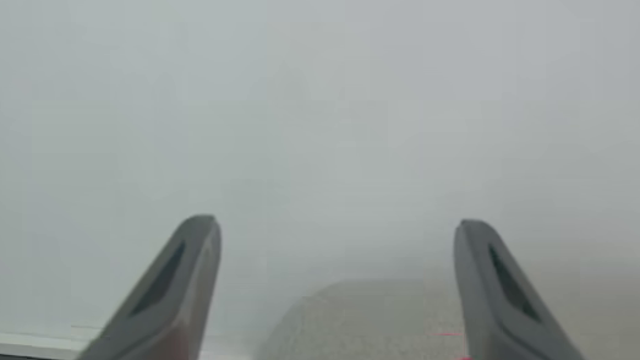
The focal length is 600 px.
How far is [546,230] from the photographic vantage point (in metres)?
0.582

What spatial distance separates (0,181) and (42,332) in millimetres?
228

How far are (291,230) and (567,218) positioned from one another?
0.276 meters

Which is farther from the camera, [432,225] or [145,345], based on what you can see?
[432,225]

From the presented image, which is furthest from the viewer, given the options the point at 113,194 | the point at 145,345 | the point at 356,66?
the point at 113,194

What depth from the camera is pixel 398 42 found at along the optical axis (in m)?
0.500

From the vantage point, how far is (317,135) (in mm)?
556

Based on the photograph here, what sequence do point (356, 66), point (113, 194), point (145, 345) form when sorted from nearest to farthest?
point (145, 345)
point (356, 66)
point (113, 194)

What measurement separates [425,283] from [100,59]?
390 mm

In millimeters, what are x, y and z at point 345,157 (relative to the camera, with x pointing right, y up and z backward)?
(20, 21, -566)

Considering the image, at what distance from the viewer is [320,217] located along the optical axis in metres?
0.605

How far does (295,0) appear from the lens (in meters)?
0.493

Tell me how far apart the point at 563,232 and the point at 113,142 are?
0.452 metres

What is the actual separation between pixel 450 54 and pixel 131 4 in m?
0.273

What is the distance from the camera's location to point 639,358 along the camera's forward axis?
1.430 ft

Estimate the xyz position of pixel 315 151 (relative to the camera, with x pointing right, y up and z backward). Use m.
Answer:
(-0.009, 0.027, -0.565)

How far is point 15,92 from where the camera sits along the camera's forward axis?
0.569 m

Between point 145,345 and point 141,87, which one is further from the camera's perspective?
point 141,87

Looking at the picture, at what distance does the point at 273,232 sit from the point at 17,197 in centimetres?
27.5

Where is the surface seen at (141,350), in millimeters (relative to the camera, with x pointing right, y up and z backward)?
(-24, -22, -77)

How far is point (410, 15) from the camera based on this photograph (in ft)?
1.597

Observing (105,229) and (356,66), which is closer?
(356,66)

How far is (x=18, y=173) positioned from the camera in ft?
2.031
